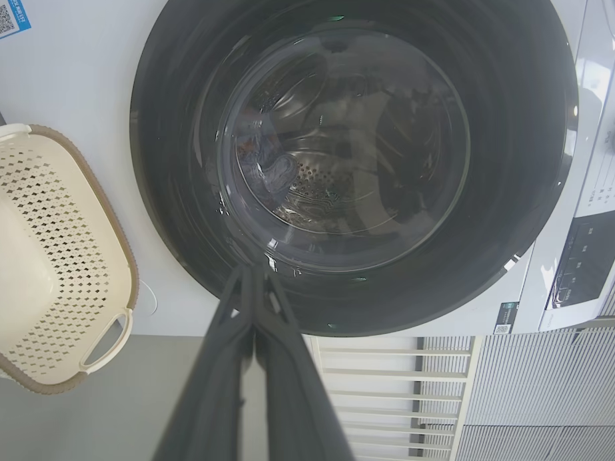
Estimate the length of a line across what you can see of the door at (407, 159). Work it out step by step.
Actual span ≈ 45.0 cm
Edges: (132, 159), (571, 159)
Span in the image = 571 − 132 = 439 px
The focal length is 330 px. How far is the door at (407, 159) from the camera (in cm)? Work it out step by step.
Distance = focal length × actual span / span in the image = 330 × 45.0 / 439 = 33.8 cm
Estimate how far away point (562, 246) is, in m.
0.381
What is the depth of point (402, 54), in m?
0.325
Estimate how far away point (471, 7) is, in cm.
25.9
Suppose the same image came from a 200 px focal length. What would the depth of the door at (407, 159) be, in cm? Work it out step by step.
Distance = focal length × actual span / span in the image = 200 × 45.0 / 439 = 20.5 cm
